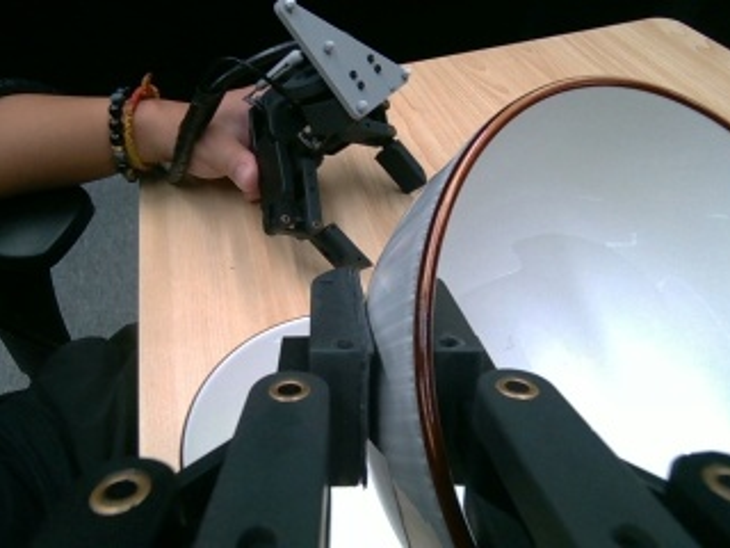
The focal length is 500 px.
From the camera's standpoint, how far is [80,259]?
1248 millimetres

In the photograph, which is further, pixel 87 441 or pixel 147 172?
pixel 147 172

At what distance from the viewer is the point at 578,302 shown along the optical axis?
164 mm

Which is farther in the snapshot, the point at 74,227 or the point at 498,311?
the point at 74,227

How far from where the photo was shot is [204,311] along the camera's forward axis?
32.3cm

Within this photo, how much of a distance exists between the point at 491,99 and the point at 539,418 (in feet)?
1.535

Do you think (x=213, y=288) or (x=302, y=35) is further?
(x=213, y=288)

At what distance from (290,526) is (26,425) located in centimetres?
36.2

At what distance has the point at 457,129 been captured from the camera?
0.452 meters

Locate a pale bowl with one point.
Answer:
(233, 382)

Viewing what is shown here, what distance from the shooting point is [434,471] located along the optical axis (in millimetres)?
70

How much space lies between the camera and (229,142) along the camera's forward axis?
12.93 inches

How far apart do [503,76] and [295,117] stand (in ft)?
0.952

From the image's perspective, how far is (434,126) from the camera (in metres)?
0.455

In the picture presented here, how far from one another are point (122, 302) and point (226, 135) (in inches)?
38.46

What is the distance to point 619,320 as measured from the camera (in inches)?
6.45

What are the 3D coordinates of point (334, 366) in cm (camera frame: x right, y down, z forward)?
(-0.5, 1.4, 7.7)

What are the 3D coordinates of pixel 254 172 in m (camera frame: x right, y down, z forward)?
(-0.071, -0.065, 0.312)
